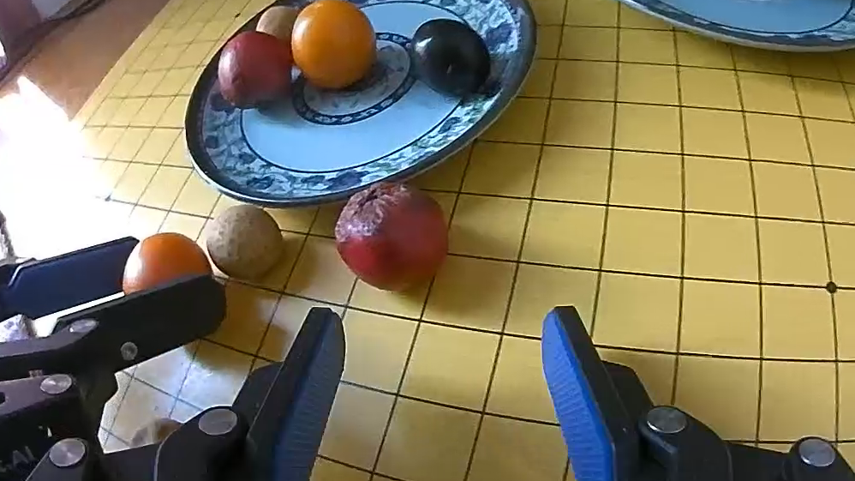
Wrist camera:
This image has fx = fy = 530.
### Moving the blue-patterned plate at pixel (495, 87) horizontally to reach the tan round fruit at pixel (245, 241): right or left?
left

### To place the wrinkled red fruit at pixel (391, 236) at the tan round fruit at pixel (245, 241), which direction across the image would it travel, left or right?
left

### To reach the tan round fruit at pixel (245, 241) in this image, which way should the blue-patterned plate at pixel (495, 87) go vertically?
down

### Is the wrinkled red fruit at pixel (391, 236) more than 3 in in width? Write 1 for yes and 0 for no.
0

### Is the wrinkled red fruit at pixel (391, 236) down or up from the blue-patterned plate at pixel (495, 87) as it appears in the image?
down

